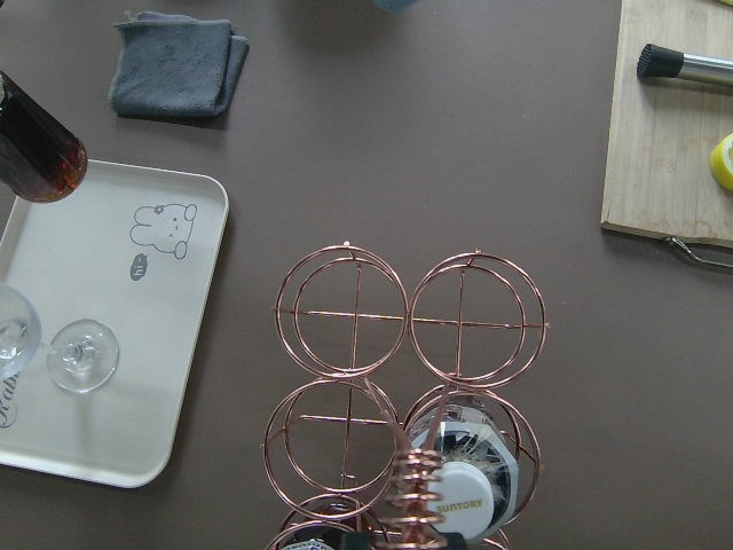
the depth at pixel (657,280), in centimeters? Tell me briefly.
Looking through the camera, pixel (657,280) is about 51.8 centimeters away.
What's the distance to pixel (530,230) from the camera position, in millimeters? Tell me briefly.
The range from the camera to pixel (530,230) is 534 millimeters.
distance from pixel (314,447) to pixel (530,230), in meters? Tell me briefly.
A string stretched from pixel (314,447) to pixel (530,230) would measure 0.297 meters.
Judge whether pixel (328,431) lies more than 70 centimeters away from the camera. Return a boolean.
false
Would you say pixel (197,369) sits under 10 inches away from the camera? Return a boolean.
false
